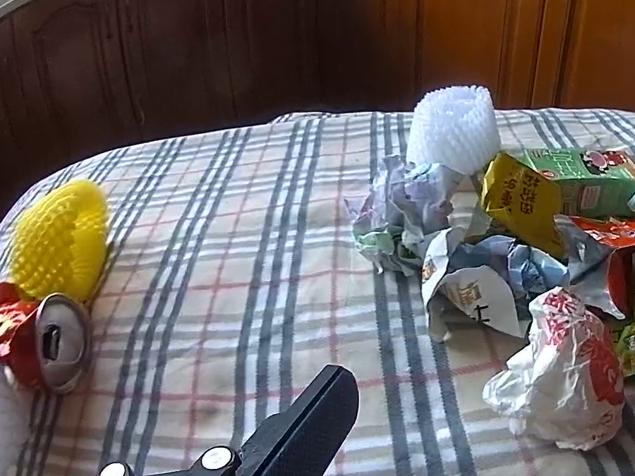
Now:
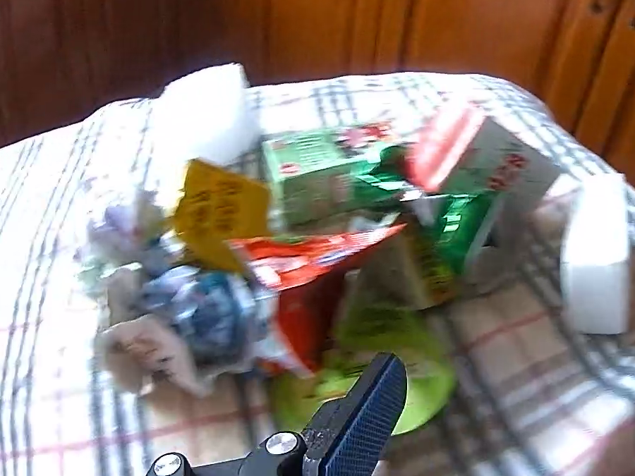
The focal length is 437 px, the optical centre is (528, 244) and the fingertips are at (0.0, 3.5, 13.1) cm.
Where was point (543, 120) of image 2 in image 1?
out of view
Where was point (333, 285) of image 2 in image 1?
[631, 255]
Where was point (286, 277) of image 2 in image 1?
[614, 242]
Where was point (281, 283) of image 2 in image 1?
[613, 245]
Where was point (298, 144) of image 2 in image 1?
[552, 157]
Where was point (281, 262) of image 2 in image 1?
[603, 233]
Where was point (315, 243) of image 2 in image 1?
[613, 225]
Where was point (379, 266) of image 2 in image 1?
out of view
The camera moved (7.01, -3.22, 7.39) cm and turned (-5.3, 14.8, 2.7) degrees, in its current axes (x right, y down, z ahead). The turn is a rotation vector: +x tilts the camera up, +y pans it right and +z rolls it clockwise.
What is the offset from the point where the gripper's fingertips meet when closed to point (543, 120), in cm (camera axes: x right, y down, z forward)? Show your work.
Match in image 1: out of view, so can't triangulate
Depth ≈ 35.8 cm
Right of the camera ≈ 1.3 cm
Down from the camera ≈ -10.4 cm
Offset = (right, down, depth) − fingertips = (1.3, -10.4, 35.8) − (0.0, 3.5, 13.1) = (1.3, -13.9, 22.7) cm
Between the fingers? no
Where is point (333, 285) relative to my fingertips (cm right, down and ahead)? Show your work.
Match in image 1: (631, 255)
Lens distortion: too large to triangulate
Depth ≈ 15.6 cm
Right of the camera ≈ -7.5 cm
Down from the camera ≈ 1.6 cm
Offset = (right, down, depth) − fingertips = (-7.5, 1.6, 15.6) − (0.0, 3.5, 13.1) = (-7.5, -1.9, 2.5) cm
Between the fingers? no
